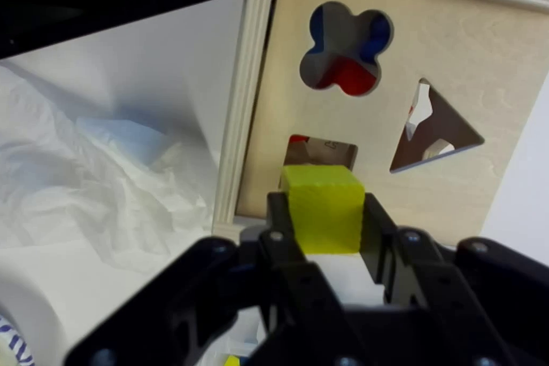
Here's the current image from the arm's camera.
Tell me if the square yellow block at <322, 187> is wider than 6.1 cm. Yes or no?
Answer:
No
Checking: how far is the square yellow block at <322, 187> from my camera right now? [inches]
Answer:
6.0
